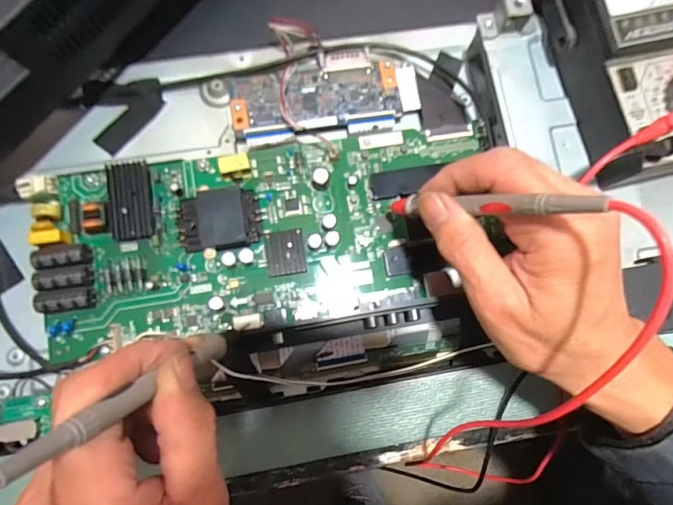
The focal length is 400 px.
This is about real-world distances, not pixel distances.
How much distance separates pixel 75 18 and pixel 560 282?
0.963ft

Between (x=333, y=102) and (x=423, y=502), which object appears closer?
(x=333, y=102)

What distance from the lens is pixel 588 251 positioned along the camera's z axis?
0.556ft

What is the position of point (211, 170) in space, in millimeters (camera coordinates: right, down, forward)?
(-85, -56, 278)

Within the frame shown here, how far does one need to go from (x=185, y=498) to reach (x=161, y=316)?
0.420 feet

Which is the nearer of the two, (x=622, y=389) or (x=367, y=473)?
(x=622, y=389)

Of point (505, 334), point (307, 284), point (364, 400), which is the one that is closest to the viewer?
point (505, 334)

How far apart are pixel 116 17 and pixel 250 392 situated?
25.6 centimetres

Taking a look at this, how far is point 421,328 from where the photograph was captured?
0.917ft

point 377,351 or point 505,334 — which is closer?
point 505,334

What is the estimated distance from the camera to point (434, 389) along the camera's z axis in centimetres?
30.5

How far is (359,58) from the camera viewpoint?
296 millimetres

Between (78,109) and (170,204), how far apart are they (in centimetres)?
10.1

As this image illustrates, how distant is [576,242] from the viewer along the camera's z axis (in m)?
0.17

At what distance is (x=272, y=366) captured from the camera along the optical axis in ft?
0.88

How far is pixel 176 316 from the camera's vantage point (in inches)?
10.19

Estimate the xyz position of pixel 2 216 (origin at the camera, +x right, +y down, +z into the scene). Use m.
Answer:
(-0.230, -0.025, 0.279)

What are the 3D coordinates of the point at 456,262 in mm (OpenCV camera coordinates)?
(59, 5, 198)

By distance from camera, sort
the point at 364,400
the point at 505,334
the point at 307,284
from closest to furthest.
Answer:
the point at 505,334 → the point at 307,284 → the point at 364,400

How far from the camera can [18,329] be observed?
0.26 metres

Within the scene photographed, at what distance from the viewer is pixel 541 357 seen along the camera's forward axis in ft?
0.65

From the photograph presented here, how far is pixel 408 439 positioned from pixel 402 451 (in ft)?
0.04
